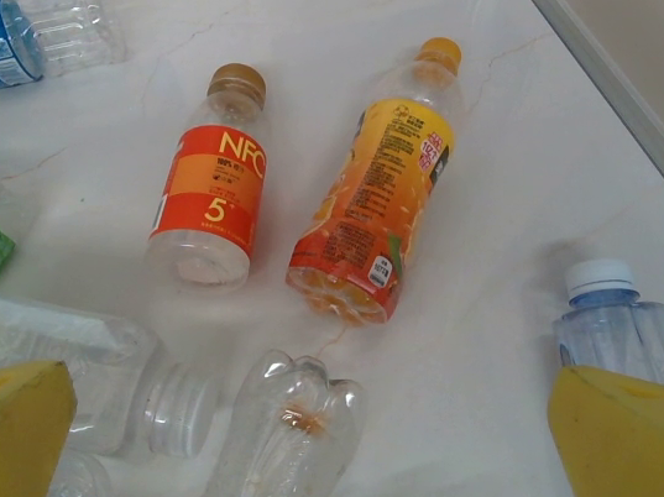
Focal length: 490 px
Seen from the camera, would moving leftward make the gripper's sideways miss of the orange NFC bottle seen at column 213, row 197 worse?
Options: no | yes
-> no
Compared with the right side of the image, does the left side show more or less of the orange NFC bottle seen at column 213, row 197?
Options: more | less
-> more
